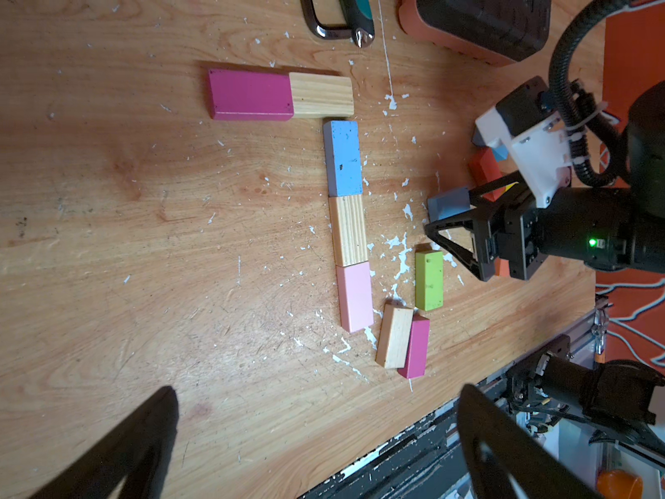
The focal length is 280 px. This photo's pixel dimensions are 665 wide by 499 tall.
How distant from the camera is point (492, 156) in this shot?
0.359 metres

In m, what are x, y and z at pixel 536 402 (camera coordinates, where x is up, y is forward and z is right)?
(-0.246, 0.509, 0.350)

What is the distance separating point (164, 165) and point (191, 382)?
150 mm

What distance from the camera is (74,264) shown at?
16.4 centimetres

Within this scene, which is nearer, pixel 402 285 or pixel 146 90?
pixel 146 90

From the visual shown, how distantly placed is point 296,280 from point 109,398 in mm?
151

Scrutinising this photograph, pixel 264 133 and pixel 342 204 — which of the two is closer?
pixel 264 133

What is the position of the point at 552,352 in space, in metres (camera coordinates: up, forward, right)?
(-0.164, 0.508, 0.377)

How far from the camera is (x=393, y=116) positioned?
287mm

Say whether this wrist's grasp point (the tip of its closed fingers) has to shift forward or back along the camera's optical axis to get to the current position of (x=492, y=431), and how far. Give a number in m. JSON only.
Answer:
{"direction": "back", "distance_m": 0.017}

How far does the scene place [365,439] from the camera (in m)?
0.308

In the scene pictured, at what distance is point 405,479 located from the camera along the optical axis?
0.351 metres

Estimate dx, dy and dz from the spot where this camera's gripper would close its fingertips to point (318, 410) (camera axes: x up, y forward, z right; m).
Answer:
(-0.096, 0.175, -0.008)

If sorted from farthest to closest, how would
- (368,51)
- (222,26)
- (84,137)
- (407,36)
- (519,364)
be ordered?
(519,364), (407,36), (368,51), (222,26), (84,137)

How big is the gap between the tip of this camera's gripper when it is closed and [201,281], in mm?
144

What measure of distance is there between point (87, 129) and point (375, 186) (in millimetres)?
229

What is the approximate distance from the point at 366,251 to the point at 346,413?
0.515 ft

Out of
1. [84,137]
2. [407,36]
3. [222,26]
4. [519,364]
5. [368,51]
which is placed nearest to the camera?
[84,137]

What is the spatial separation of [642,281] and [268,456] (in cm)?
79.8

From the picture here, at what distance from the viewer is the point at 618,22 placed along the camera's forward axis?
1.876 ft

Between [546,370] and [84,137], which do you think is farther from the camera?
[546,370]

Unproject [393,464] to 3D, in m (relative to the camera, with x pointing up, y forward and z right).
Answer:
(-0.234, 0.337, 0.070)

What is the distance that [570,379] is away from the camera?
461 millimetres

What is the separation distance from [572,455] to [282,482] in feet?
2.245

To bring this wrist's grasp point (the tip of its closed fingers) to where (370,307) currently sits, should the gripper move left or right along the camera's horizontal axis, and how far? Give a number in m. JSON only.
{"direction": "right", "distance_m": 0.042}

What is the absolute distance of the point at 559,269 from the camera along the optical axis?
20.28 inches

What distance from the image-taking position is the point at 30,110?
0.146 meters
